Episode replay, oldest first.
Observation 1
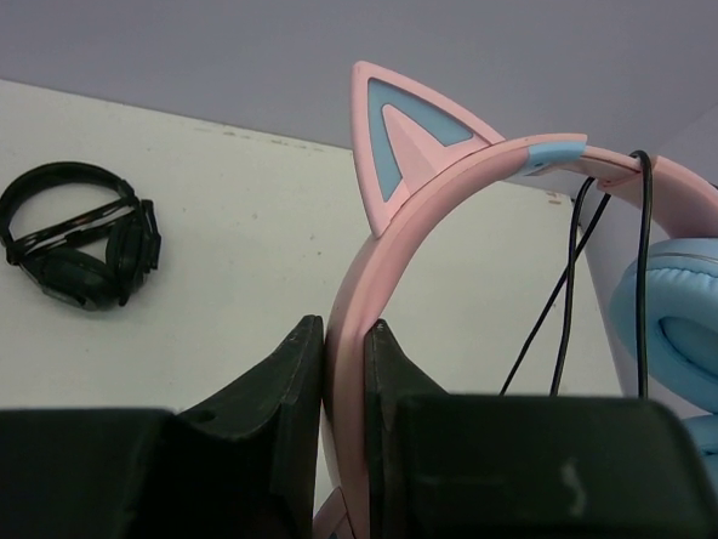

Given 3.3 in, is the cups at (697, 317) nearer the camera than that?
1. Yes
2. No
2. No
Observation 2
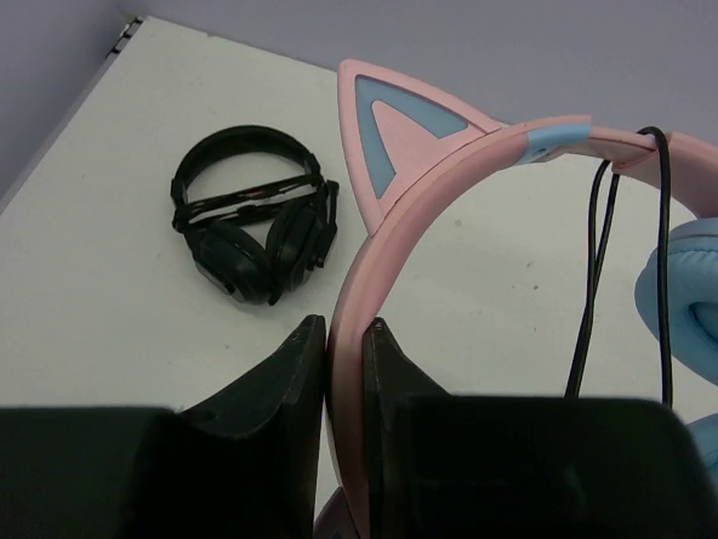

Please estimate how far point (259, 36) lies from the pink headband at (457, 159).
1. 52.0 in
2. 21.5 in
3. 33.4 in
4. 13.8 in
2. 21.5 in
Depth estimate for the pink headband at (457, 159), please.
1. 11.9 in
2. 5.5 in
2. 5.5 in
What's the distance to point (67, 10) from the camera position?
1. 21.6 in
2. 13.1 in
1. 21.6 in
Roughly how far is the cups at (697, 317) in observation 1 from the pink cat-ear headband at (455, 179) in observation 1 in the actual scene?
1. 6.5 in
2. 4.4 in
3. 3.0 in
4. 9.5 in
2. 4.4 in
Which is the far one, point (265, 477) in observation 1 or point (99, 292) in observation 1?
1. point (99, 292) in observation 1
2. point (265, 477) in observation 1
1. point (99, 292) in observation 1
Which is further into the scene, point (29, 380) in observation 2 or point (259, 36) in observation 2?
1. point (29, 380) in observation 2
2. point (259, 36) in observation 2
2. point (259, 36) in observation 2
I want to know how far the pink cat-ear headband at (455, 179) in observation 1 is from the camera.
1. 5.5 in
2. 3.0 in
1. 5.5 in
